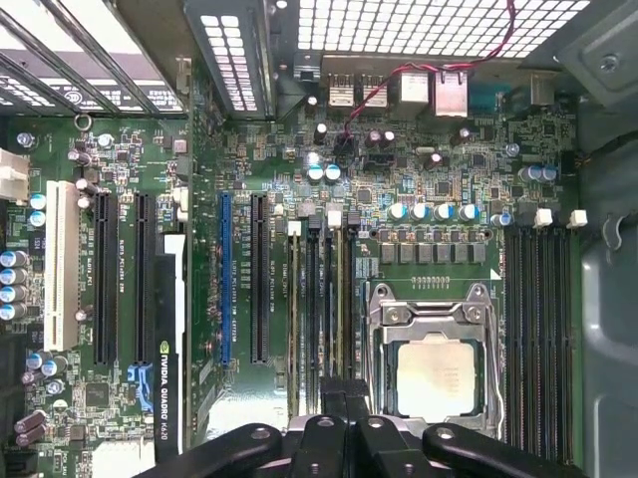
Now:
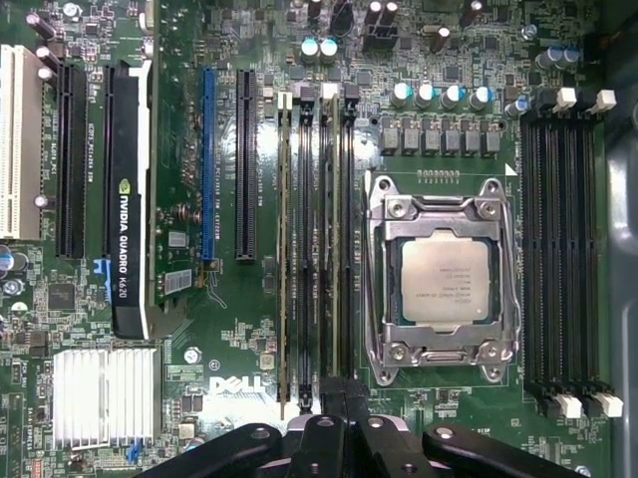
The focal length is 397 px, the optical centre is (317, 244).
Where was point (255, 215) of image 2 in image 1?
[268, 321]
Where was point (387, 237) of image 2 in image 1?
[384, 341]
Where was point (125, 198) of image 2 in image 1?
[165, 357]
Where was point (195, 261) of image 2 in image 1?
[217, 372]
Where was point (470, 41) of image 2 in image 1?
[459, 158]
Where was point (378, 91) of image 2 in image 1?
[377, 206]
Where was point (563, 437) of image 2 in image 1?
out of view
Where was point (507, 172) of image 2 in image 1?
[492, 276]
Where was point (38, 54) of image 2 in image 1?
[77, 185]
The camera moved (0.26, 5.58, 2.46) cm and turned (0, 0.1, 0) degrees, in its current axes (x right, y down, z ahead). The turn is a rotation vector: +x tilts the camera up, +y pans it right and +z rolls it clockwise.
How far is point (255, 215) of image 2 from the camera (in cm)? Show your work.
In image 1: (268, 321)
Lens distortion: small
Corrected for the turn = (268, 321) rotated by (0, -0.1, 0) degrees = (267, 321)
Disparity in y = 321 - 215 = 106 px
Pixels from centre = 321 - 244 = 77 px
Depth = (focal length × move down - pixels from centre × move ahead) / disparity = (397 × 5.58 - 77 × 2.46) / 106 = (2215.26 - 189.42) / 106 = 2025.84 / 106 = 19.1 cm
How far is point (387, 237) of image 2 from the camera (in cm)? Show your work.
In image 1: (384, 341)
Lens distortion: small
Corrected for the turn = (384, 341) rotated by (0, -0.1, 0) degrees = (383, 341)
Disparity in y = 341 - 237 = 104 px
Pixels from centre = 341 - 244 = 97 px
Depth = (focal length × move down - pixels from centre × move ahead) / disparity = (397 × 5.58 - 97 × 2.46) / 104 = (2215.26 - 238.62) / 104 = 1976.64 / 104 = 19.0 cm
